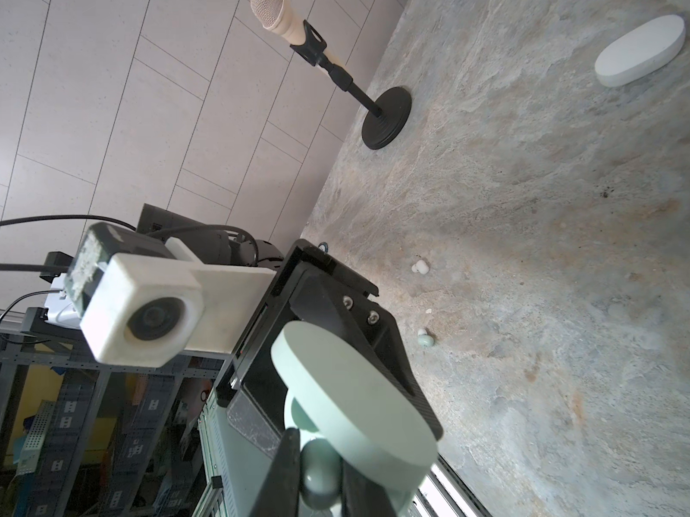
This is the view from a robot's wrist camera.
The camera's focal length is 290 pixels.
measured depth of the mint-green earbud at <319, 476> (cm): 7.3
point <301, 481> distance from viewpoint (cm): 7.3
camera-to-point <377, 117> distance (cm): 62.0
point <600, 34> observed depth (cm): 37.7
nearest to cam (point <351, 195>|point <640, 407>): point <640, 407>
point <390, 210> z distance from camera (cm): 54.4
depth to point <128, 93> (cm): 54.3
distance between the mint-green earbud at <319, 476> and point <600, 34> (cm): 51.5
